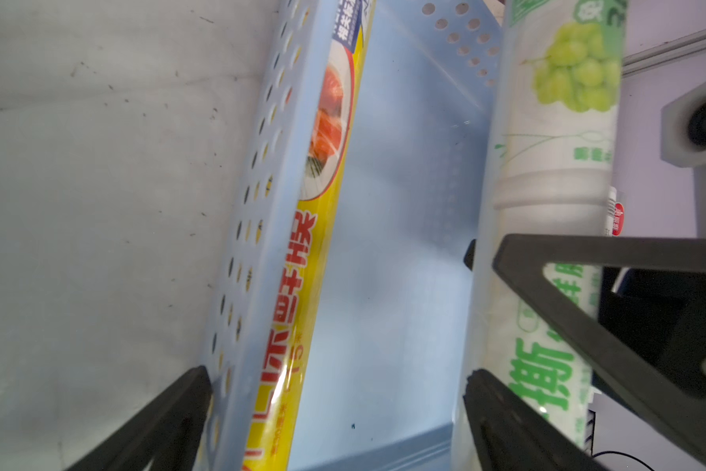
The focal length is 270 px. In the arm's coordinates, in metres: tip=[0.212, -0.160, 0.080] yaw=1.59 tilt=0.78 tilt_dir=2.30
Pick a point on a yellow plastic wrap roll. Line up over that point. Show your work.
Yellow plastic wrap roll: pixel (296, 295)
Spot straight below the gripper: (304, 355)
Error right in the image ≈ -0.005 m
Error up in the image ≈ 0.026 m
Image right, in the arm's axes = (cos(yaw), sin(yaw)) = (cos(1.59), sin(1.59)) = (-0.019, 1.000)
Image up, in the arm's axes = (-sin(yaw), cos(yaw)) = (-1.000, -0.019)
Move = error right × image right + error up × image up = -0.005 × (-0.019, 1.000) + 0.026 × (-1.000, -0.019) = (-0.026, -0.005) m
Goal = tip + move = (0.212, -0.160) + (-0.026, -0.005) = (0.186, -0.165) m
Length of the move = √((-0.026)² + (-0.005)²) = 0.026 m
Lined up already (within 0.02 m)? 0.026 ≥ 0.02, so no
